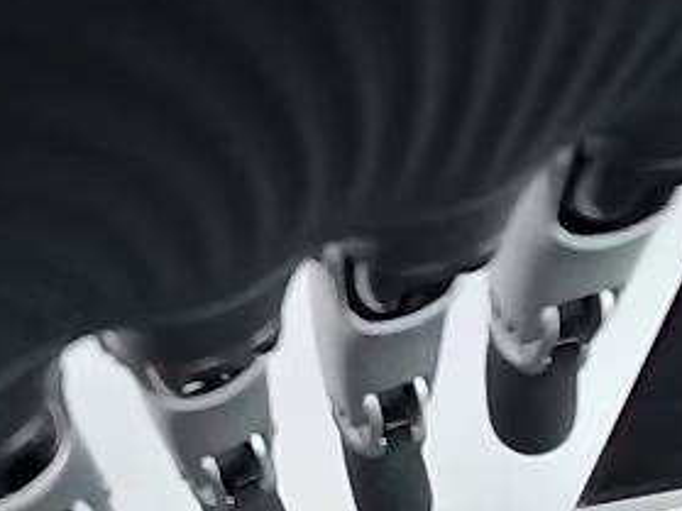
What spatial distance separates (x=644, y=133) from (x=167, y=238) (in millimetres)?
51

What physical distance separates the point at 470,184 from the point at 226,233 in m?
0.024

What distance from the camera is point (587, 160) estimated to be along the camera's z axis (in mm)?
90

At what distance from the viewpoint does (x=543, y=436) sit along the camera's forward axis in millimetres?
134

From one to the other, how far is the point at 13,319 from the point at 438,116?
3.9cm

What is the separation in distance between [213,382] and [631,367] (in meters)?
0.482

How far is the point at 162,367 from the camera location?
0.090m

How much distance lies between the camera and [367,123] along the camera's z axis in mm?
63

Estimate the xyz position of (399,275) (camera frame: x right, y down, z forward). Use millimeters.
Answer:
(7, 3, 94)

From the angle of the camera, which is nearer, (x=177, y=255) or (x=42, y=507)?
(x=177, y=255)

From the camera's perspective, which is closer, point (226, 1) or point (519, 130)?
point (226, 1)

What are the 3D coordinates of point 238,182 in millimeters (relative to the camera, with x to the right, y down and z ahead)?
(-8, -6, 61)

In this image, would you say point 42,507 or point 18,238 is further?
point 42,507

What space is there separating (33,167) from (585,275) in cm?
7.8

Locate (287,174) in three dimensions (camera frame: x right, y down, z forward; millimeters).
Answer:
(-4, -6, 63)

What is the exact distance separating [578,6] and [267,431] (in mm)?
74

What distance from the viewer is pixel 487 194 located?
77 millimetres

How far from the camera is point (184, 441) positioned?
0.352 ft

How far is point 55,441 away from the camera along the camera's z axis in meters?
0.081

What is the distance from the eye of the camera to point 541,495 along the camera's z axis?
2.035ft

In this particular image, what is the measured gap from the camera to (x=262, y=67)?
0.055 m
